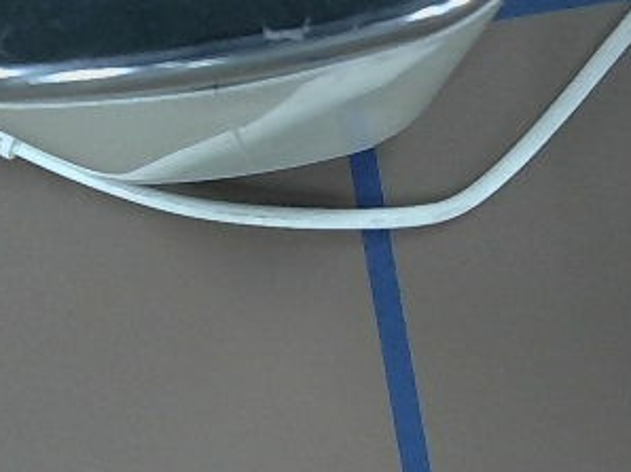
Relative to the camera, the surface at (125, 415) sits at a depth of 353 mm.
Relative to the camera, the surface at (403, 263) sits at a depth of 356 mm.
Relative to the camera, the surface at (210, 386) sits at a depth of 354 mm.
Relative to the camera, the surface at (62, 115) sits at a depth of 200 mm.
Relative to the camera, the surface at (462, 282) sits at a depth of 355 mm.
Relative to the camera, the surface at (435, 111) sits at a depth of 358 mm.
